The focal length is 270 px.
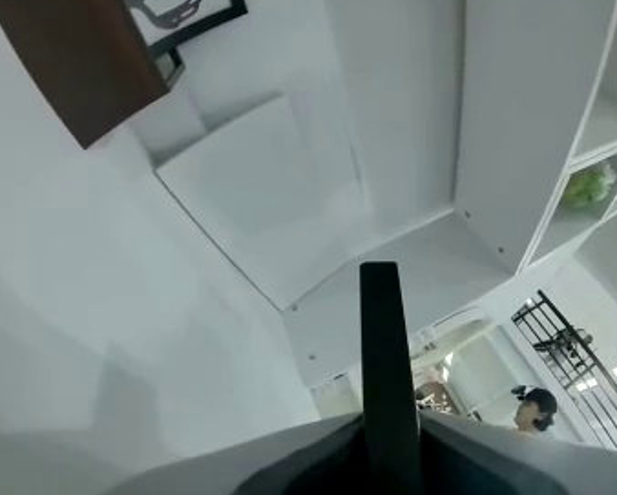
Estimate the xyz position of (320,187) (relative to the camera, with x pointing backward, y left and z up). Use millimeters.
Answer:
(-498, -19, 108)

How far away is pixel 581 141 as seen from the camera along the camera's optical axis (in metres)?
0.27

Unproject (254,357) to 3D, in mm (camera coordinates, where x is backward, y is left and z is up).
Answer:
(-385, 81, -154)

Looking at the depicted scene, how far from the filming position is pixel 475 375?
3.88m

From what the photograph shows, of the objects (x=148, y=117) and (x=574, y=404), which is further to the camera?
(x=574, y=404)

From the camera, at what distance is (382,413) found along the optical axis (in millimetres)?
86

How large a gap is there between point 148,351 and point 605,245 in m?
5.28

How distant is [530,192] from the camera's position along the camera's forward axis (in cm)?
35.9

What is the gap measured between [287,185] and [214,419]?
1.155 feet

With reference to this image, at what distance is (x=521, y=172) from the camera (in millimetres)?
363

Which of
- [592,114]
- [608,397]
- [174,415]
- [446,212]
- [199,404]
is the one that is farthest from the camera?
[608,397]

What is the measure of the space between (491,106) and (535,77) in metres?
0.11

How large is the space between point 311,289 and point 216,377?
1.279 ft

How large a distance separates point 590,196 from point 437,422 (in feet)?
2.27

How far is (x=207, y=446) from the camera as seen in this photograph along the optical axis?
19.7 cm

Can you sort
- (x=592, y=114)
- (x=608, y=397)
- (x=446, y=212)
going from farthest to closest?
(x=608, y=397)
(x=446, y=212)
(x=592, y=114)

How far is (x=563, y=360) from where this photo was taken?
2.80m

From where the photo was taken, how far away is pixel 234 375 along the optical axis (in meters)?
0.31

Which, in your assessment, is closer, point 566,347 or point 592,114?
point 592,114

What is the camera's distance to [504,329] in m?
3.17

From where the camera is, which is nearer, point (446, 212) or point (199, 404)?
point (199, 404)

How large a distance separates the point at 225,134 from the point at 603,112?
64.1 centimetres

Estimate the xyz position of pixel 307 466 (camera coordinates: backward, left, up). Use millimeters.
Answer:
(-65, 3, -60)
